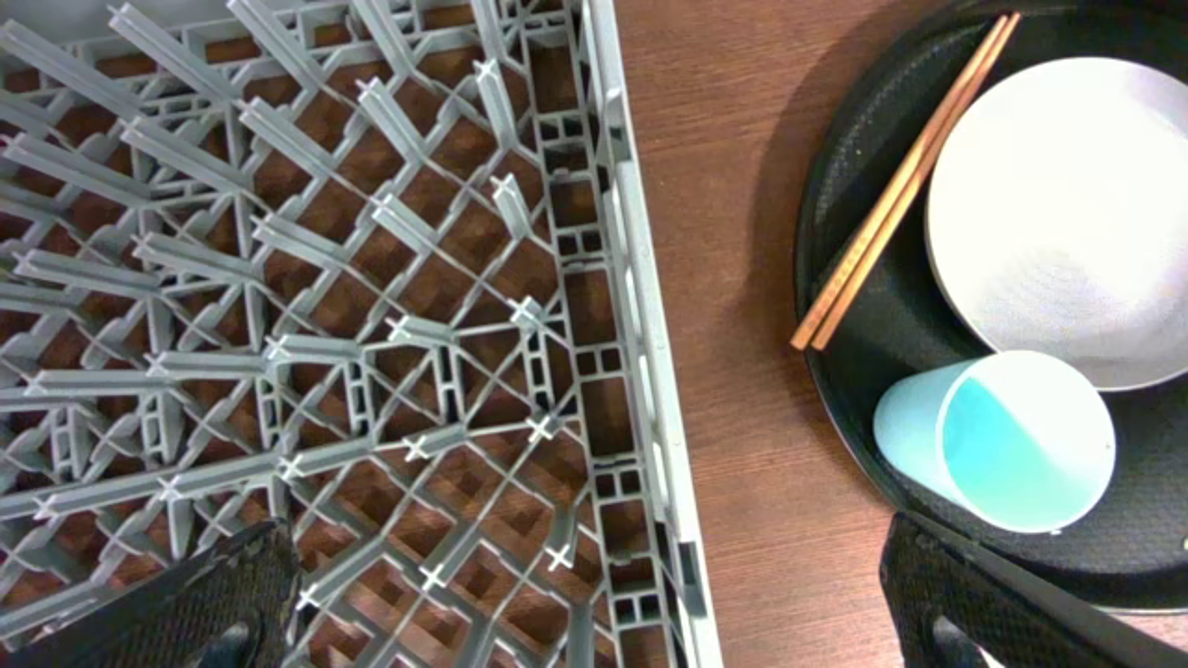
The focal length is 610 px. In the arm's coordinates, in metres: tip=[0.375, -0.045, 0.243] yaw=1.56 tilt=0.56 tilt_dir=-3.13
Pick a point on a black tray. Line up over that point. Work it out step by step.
Black tray: pixel (1116, 557)
Going straight down, the gripper lands at: (598, 441)
Error right in the picture ~ 0.293 m
Error up in the picture ~ -0.064 m
Picture right, in the arm's axes = (cos(yaw), sin(yaw)) = (cos(1.56), sin(1.56)) = (0.011, 1.000)
Picture up, in the arm's axes = (-sin(yaw), cos(yaw)) = (-1.000, 0.011)
Move = error right * picture right + error up * picture up = 0.293 * (0.011, 1.000) + (-0.064) * (-1.000, 0.011) = (0.067, 0.292) m
Target = tip + move = (0.375, -0.045) + (0.067, 0.292) = (0.442, 0.247) m
Distance to move = sqrt(0.067**2 + 0.292**2) = 0.300 m
Lined up before moving (within 0.02 m)? 0.300 >= 0.02, so no
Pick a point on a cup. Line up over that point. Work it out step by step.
Cup: pixel (992, 425)
Going straight down, the gripper lands at: (598, 441)
Error right in the picture ~ 0.204 m
Error up in the picture ~ 0.011 m
Picture right, in the arm's axes = (cos(yaw), sin(yaw)) = (cos(1.56), sin(1.56)) = (0.011, 1.000)
Picture up, in the arm's axes = (-sin(yaw), cos(yaw)) = (-1.000, 0.011)
Move = error right * picture right + error up * picture up = 0.204 * (0.011, 1.000) + 0.011 * (-1.000, 0.011) = (-0.009, 0.204) m
Target = tip + move = (0.375, -0.045) + (-0.009, 0.204) = (0.366, 0.159) m
Distance to move = sqrt((-0.009)**2 + 0.204**2) = 0.204 m
Lined up before moving (within 0.02 m)? 0.204 >= 0.02, so no
